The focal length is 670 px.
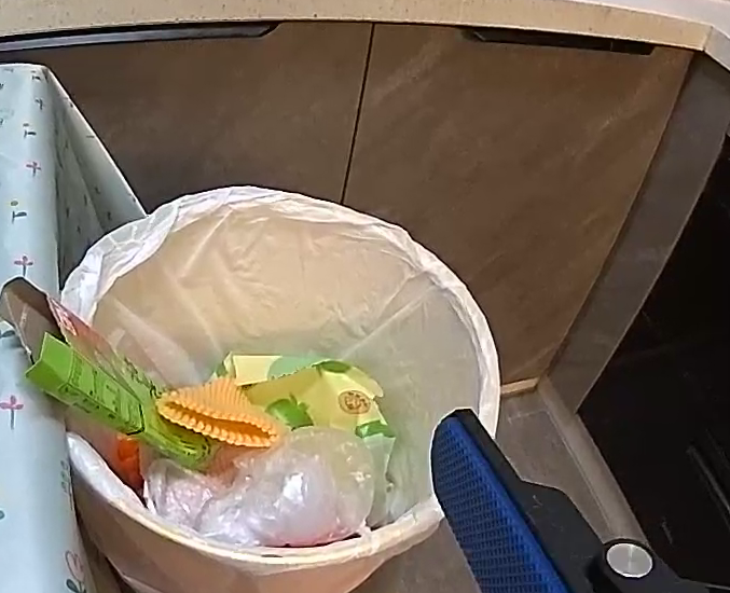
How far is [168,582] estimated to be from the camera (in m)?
0.317

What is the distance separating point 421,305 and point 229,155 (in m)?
0.331

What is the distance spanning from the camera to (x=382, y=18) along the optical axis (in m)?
0.604

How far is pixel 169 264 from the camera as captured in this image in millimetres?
418

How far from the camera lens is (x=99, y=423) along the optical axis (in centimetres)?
29.1

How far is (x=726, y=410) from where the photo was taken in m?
0.878

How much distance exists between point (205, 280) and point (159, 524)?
8.53 inches

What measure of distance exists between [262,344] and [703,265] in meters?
0.706

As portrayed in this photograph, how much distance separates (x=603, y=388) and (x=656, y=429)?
0.465 ft

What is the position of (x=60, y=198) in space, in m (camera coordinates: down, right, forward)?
(-0.066, -0.206, 0.420)

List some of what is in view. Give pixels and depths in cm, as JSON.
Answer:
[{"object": "green box", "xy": [90, 383], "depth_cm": 27.1}, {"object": "white liner", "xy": [456, 323], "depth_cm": 40.4}]

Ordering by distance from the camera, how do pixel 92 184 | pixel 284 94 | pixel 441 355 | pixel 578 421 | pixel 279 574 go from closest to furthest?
pixel 279 574
pixel 441 355
pixel 92 184
pixel 284 94
pixel 578 421

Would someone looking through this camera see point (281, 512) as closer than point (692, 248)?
Yes

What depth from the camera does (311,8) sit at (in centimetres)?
57.0

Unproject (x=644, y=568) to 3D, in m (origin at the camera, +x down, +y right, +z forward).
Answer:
(0.038, 0.042, 0.085)

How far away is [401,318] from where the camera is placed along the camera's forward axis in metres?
0.449

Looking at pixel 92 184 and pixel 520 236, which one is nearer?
pixel 92 184

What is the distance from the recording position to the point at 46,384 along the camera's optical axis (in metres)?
0.252
